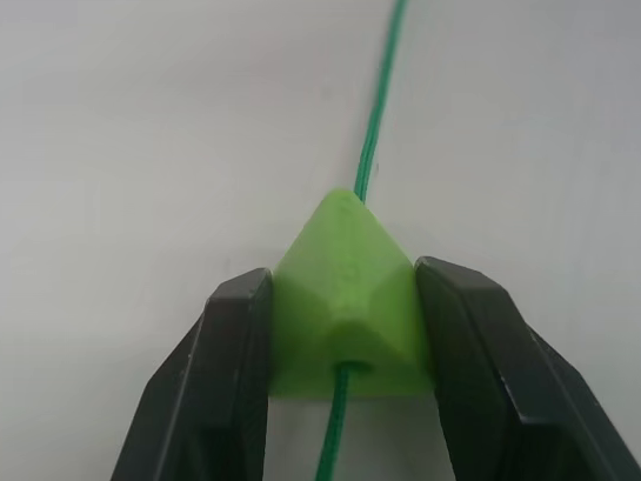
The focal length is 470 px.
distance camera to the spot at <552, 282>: 4.2 in.
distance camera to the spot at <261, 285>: 3.2 in.
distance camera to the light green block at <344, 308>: 3.0 in.
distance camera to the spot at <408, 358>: 3.1 in.
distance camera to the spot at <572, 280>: 4.2 in.
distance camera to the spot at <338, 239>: 3.5 in.
